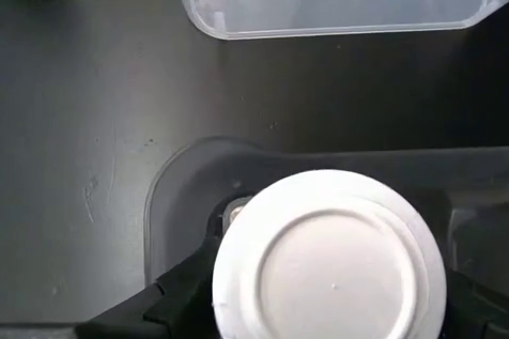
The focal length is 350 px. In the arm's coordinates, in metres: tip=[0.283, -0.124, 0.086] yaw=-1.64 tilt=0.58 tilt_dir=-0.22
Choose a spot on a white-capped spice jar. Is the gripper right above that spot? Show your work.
White-capped spice jar: at (329, 289)
Going straight down, the gripper lands at: (299, 256)
Gap right in the image ≈ -0.002 m
Gap up in the image ≈ -0.008 m
Image right, in the arm's axes = (cos(yaw), sin(yaw)) = (cos(-1.64), sin(-1.64)) = (-0.069, -0.998)
Image up, in the arm's axes = (-sin(yaw), cos(yaw)) = (0.998, -0.069)
Move = gap right × image right + gap up × image up = -0.002 × (-0.069, -0.998) + (-0.008) × (0.998, -0.069) = (-0.008, 0.003) m
Target = tip + move = (0.283, -0.124) + (-0.008, 0.003) = (0.275, -0.121) m
Distance to move = √((-0.008)² + 0.003²) = 0.009 m
Lined up (within 0.02 m)? 0.009 < 0.02, so yes
